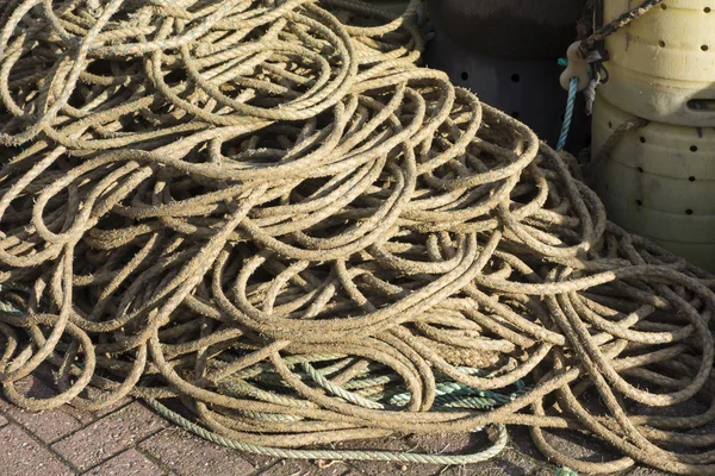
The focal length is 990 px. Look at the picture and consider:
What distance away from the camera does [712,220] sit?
3.47 m

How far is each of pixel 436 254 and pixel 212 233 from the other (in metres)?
0.68

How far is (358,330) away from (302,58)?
1192mm

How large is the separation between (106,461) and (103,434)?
0.39 ft

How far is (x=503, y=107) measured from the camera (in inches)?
163

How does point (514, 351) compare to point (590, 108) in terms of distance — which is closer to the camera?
point (514, 351)

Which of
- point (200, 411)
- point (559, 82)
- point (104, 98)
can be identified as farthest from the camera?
point (559, 82)

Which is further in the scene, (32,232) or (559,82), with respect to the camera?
(559,82)

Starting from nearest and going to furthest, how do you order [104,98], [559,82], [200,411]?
[200,411], [104,98], [559,82]

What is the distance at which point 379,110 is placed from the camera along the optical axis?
3.38 metres

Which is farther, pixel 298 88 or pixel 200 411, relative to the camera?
pixel 298 88

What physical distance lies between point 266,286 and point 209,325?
21 cm

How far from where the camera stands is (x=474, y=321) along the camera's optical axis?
9.90 feet

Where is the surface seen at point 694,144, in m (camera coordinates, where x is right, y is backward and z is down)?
(1.15, -3.38, -0.32)

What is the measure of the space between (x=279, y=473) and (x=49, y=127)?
4.36 feet

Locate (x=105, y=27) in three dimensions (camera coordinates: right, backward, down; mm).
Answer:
(-850, -3340, -709)

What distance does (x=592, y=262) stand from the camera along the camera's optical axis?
3195 mm

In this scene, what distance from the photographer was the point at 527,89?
13.4ft

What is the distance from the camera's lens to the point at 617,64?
3488mm

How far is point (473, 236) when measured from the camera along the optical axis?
122 inches

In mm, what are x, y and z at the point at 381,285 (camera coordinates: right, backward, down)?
(73, -2943, 140)

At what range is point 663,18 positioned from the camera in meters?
3.23

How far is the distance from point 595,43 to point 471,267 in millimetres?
1075
